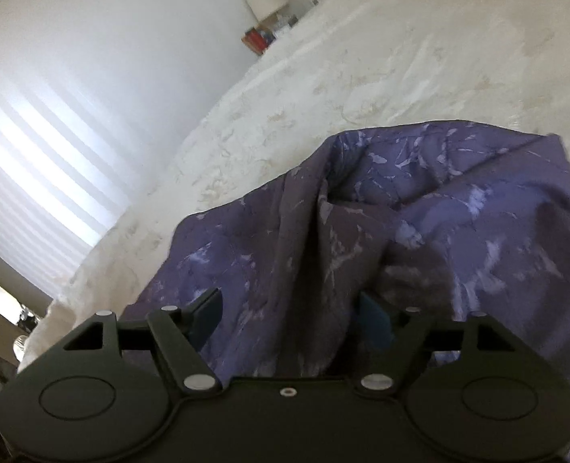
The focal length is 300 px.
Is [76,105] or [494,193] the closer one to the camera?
[494,193]

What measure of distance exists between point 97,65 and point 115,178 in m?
0.58

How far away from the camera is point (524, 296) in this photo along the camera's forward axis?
10.3 centimetres

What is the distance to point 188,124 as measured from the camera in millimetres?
1395

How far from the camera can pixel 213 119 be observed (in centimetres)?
72.3

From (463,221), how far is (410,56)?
0.30 m

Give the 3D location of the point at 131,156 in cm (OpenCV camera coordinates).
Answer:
(-74.9, -36.6, 130.0)

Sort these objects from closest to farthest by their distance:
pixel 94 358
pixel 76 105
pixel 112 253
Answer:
pixel 94 358 → pixel 112 253 → pixel 76 105

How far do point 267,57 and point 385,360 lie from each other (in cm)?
96.7

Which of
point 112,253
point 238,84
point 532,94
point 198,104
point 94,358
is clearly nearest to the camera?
point 94,358

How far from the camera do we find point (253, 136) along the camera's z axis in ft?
1.54

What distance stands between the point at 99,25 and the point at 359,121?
151.2cm

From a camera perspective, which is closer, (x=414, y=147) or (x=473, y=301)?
(x=473, y=301)

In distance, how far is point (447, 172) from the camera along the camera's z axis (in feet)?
0.54

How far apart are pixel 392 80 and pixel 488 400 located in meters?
0.36

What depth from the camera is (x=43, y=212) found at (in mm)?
1151

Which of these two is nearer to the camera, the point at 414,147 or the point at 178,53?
the point at 414,147

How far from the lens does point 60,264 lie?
1.29m

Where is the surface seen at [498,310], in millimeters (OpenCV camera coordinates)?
(97, 36, 109)

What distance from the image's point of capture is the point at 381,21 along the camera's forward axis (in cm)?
47.1

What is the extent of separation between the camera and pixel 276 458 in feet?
0.13

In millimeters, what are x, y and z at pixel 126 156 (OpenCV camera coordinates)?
(-773, -367, 1286)

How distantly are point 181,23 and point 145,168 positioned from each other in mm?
786
